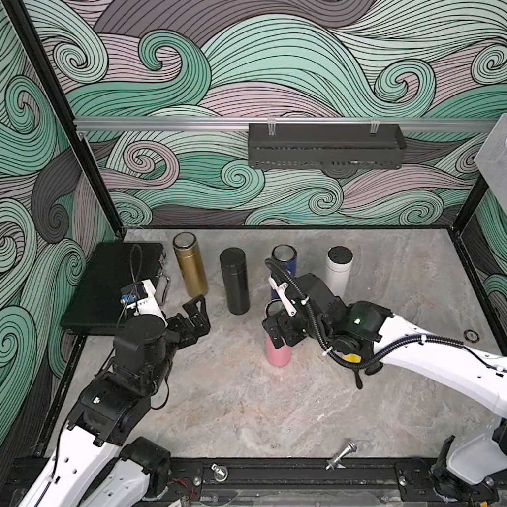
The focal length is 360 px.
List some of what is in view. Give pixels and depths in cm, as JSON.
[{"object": "gold thermos", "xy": [186, 247], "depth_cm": 89.4}, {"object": "black base rail", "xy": [188, 481], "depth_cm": 74.3}, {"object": "silver bolt", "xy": [336, 463], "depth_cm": 77.1}]
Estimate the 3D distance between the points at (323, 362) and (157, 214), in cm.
74.4
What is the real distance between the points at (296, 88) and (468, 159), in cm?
57.4
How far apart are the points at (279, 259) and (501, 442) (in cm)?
54.6
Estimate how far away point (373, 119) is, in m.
0.963
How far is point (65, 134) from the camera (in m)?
0.973
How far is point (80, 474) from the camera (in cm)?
44.2
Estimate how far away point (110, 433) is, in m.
0.463
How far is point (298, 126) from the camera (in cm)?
95.1
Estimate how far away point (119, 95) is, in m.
0.939
